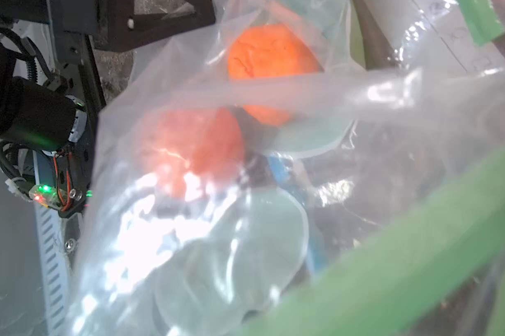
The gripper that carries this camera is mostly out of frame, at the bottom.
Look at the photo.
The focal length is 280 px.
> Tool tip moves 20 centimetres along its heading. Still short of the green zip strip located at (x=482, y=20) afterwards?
no
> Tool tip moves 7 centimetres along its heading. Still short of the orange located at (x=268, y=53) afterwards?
yes
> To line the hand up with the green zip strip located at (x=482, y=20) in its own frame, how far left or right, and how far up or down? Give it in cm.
right: 9.6; up: 8.7
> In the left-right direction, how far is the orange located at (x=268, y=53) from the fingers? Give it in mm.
left: 15
